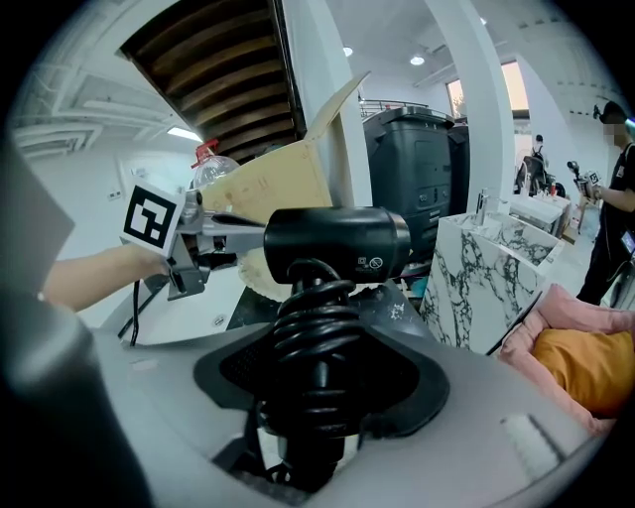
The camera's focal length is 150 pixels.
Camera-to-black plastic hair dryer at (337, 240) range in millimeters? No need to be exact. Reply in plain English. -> The distance between the lens and the black plastic hair dryer at (337, 240) is 116 millimeters.
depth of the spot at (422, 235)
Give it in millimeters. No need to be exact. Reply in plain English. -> In this image, the depth of the spot at (422, 235) is roughly 821 millimeters.
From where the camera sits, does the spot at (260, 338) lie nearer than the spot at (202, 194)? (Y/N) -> Y
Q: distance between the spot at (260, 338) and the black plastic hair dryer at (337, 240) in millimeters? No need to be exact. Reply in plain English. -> A straight line from the spot at (260, 338) to the black plastic hair dryer at (337, 240) would be 88 millimeters long.
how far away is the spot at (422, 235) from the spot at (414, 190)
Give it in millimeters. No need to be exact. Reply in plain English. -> The distance from the spot at (414, 190) to the spot at (422, 235) is 285 millimeters.
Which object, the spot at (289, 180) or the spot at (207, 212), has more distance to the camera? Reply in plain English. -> Measured from the camera, the farther of the spot at (289, 180) and the spot at (207, 212) is the spot at (289, 180).
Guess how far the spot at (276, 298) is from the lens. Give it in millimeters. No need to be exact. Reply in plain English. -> Looking through the camera, the spot at (276, 298) is about 238 millimeters away.
